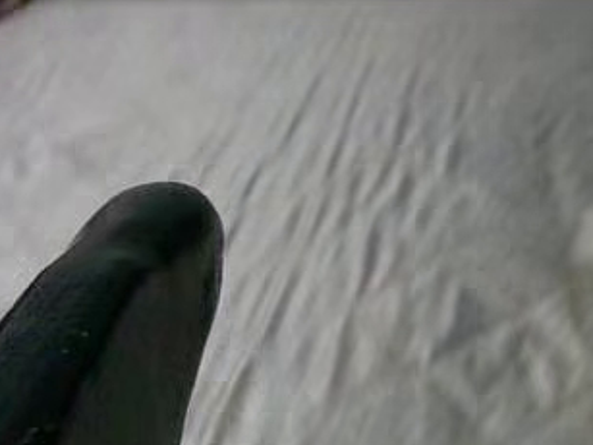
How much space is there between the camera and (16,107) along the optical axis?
1132 millimetres

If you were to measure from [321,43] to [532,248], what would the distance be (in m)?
0.59

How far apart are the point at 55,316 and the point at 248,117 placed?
95.5cm

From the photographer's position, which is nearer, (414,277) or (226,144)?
(414,277)

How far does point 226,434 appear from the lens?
0.59 m

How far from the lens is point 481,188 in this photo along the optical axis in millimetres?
809

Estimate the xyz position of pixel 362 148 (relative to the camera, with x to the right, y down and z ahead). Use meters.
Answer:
(0.077, -0.087, 0.912)

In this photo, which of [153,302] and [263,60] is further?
[263,60]

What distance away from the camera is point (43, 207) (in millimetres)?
900

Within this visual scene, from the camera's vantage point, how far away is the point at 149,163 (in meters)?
0.95

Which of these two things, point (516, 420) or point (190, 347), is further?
point (516, 420)

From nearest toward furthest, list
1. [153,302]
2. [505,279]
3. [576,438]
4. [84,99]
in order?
[153,302] < [576,438] < [505,279] < [84,99]

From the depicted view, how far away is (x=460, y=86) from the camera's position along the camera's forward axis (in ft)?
3.30

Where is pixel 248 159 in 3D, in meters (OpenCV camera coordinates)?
(-0.054, -0.073, 0.926)

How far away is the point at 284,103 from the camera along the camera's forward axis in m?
1.04

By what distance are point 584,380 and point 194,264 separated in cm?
55.0

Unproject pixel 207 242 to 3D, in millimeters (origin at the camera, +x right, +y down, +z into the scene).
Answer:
(-11, 2, 101)

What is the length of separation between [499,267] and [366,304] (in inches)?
5.02

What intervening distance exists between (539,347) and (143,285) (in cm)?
58.1

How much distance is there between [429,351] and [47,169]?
1.800 feet

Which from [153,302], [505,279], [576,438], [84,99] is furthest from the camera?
[84,99]

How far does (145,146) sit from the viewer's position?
988mm

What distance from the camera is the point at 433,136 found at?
0.91 metres
